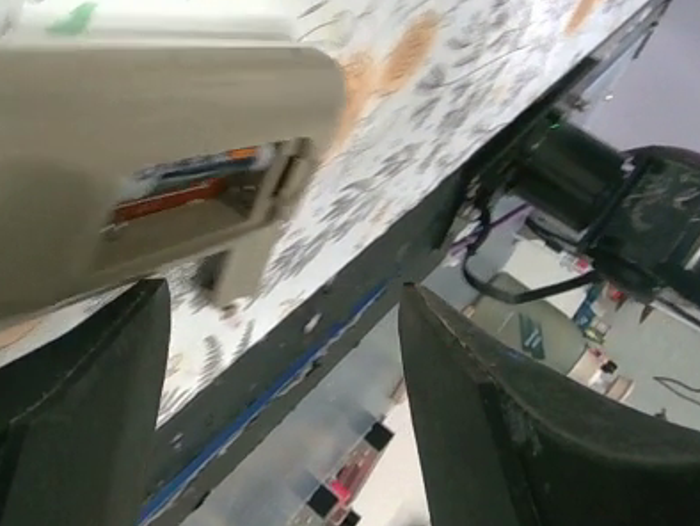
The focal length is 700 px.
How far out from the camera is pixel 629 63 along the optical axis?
2.314 ft

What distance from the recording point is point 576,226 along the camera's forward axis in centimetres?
46.8

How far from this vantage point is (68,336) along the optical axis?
104 millimetres

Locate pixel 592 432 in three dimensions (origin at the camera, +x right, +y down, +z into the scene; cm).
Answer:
(2.4, 1.7, 7.3)

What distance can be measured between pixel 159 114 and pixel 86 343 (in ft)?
0.12

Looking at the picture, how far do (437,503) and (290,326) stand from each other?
0.664ft

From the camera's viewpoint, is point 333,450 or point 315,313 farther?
point 333,450

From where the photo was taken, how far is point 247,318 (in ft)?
0.83

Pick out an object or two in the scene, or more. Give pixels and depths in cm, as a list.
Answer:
- remote control (2, 162): 8.7 cm

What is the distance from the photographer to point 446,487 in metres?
0.11

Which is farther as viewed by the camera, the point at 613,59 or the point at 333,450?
the point at 333,450

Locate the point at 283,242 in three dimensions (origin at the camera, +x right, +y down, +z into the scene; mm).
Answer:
(-23, -7, 235)

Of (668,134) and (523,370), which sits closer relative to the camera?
(523,370)

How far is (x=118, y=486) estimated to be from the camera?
108 millimetres

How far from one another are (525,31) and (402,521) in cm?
197.2

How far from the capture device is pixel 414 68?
0.780 feet

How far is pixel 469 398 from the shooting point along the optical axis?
0.305 feet
